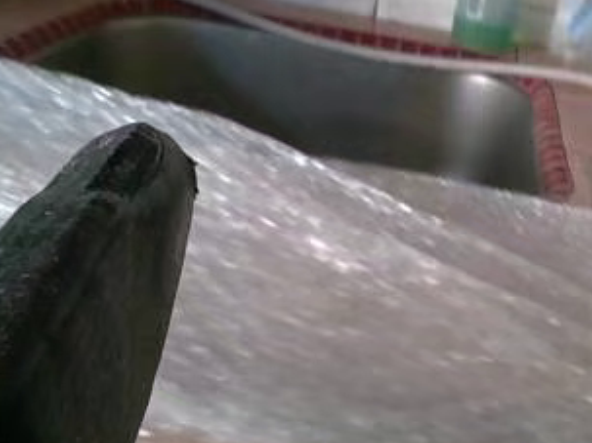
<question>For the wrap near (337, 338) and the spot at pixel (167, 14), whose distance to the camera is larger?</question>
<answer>the spot at pixel (167, 14)</answer>
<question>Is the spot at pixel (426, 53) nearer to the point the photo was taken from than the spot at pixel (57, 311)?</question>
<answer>no</answer>
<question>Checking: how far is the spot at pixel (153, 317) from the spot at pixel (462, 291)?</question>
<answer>about 25.7 cm</answer>
